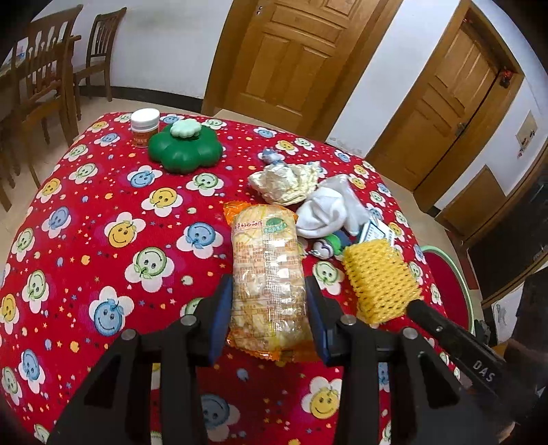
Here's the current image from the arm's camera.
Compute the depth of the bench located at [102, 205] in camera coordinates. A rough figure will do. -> 158mm.
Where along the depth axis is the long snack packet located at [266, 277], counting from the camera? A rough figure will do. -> 108mm.
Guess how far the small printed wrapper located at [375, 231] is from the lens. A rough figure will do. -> 236mm.
